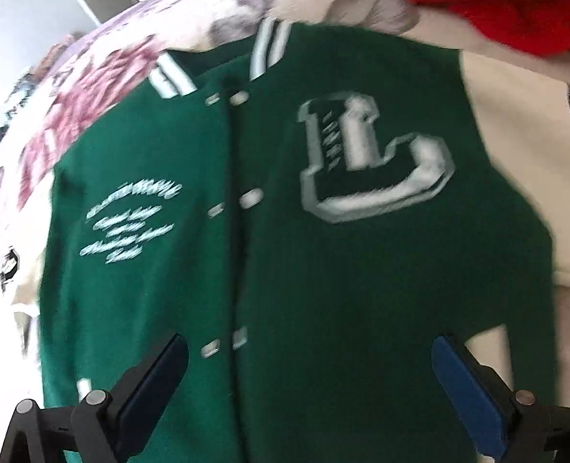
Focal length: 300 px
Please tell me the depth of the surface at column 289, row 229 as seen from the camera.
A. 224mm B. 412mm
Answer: A.
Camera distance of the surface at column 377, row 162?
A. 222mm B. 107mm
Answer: A.
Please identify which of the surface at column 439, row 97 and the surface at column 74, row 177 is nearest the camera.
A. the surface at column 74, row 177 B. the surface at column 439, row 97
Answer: B.
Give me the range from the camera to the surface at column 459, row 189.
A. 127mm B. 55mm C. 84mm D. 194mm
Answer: D.
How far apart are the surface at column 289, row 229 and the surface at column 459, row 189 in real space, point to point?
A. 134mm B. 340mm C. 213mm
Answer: A.
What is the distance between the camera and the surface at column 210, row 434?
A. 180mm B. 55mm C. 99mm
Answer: A.
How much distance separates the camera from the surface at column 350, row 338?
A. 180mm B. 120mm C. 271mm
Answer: A.
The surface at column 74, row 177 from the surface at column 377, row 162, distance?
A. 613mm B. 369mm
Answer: B.
